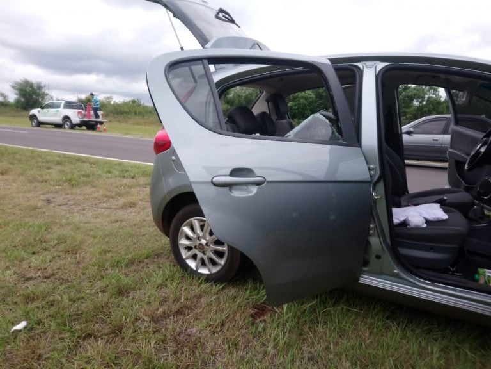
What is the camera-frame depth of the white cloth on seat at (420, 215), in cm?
242.2
